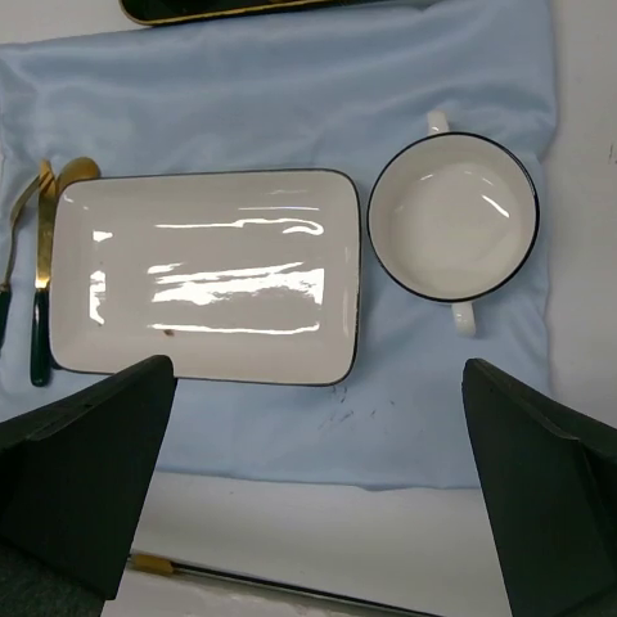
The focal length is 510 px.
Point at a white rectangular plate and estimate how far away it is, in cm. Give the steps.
Location: (223, 273)
Edge pixels: (205, 174), (205, 378)
Span in the image = 378 - 174 = 204 px
Actual span ≈ 15.4 cm
Depth = focal length × actual span / span in the image = 510 × 15.4 / 204 = 38.5 cm
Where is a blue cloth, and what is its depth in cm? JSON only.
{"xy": [333, 89], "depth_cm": 37.8}
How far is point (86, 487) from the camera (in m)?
0.10
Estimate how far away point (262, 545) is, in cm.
38.8
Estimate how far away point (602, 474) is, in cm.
6.9
